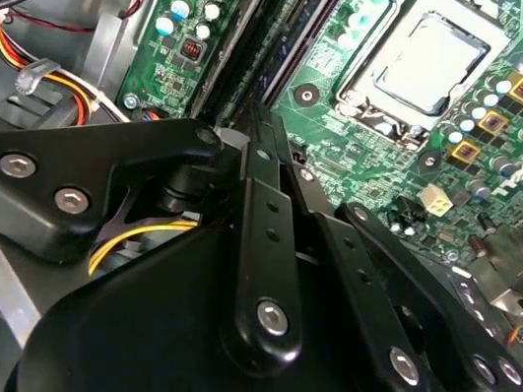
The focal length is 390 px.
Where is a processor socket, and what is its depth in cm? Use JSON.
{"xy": [433, 42], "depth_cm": 16.6}
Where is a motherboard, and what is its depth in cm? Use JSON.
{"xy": [412, 105], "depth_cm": 18.2}
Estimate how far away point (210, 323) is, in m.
0.067
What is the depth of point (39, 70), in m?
0.160
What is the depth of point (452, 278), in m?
0.237
